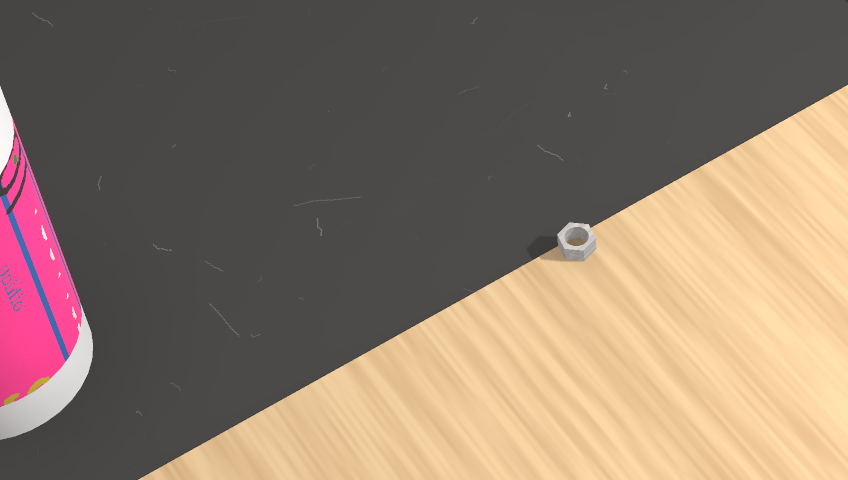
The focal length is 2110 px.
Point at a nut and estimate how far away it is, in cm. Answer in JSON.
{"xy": [576, 233], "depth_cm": 60.3}
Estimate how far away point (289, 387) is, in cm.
58.3
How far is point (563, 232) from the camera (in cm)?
59.9
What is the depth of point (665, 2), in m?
0.661
